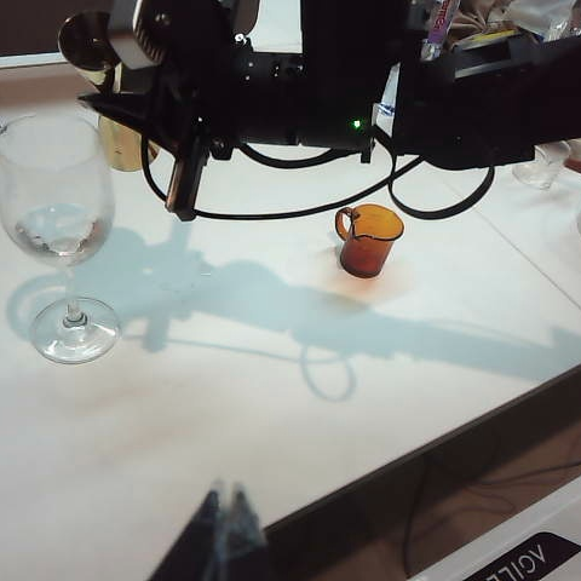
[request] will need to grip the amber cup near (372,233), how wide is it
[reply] 60 millimetres
